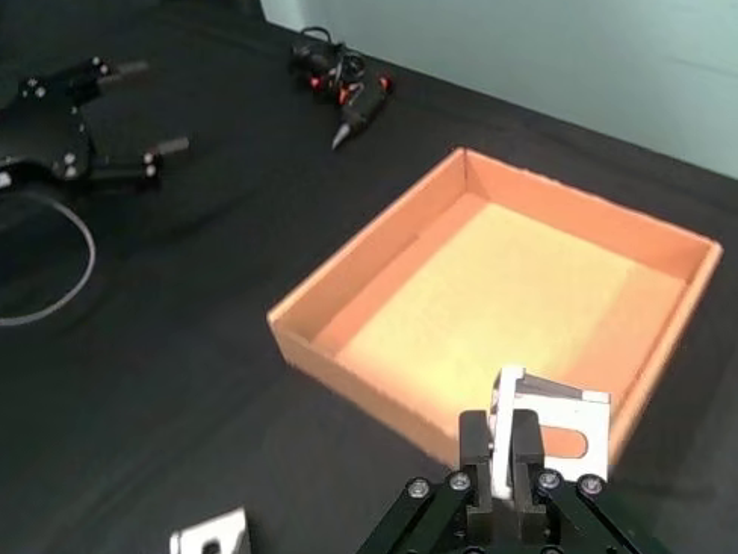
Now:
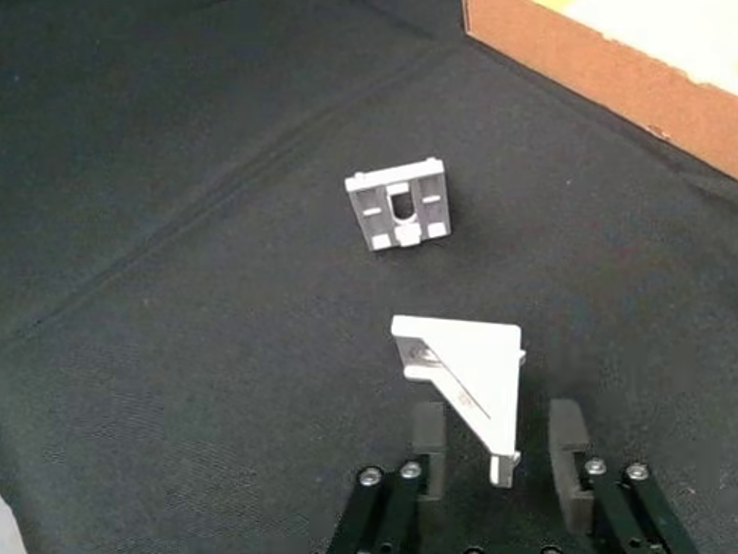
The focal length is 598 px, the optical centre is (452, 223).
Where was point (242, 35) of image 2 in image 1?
[81, 373]
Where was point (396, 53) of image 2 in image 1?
[221, 384]
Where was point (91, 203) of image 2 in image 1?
out of view
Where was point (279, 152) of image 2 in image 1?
[103, 511]
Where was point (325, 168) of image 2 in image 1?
[146, 525]
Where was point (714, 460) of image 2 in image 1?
out of view
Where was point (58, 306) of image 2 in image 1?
out of view
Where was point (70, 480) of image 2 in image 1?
out of view
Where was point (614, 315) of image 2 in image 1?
out of view
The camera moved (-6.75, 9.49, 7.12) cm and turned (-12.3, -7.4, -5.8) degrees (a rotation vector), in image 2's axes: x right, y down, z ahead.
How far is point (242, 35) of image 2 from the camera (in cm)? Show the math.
In image 1: (81, 373)
Lens distortion: small
Corrected for the turn = (81, 373) rotated by (12.3, 7.4, 5.8) degrees = (182, 205)
Parallax in y = 205 − 35 = 170 px
Pixels from centre = 205 − 223 = -18 px
Depth = (focal length × move down − pixels from centre × move ahead) / parallax = (598 × 9.49 − (-18) × 7.12) / 170 = (5675.02 − (-128.16)) / 170 = 5803.18 / 170 = 34.1 cm
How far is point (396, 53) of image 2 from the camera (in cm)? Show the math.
In image 1: (221, 384)
Lens distortion: small
Corrected for the turn = (221, 384) rotated by (12.3, 7.4, 5.8) degrees = (304, 230)
Parallax in y = 230 − 53 = 177 px
Pixels from centre = 230 − 223 = 7 px
Depth = (focal length × move down − pixels from centre × move ahead) / parallax = (598 × 9.49 − 7 × 7.12) / 177 = (5675.02 − 49.84) / 177 = 5625.18 / 177 = 31.8 cm
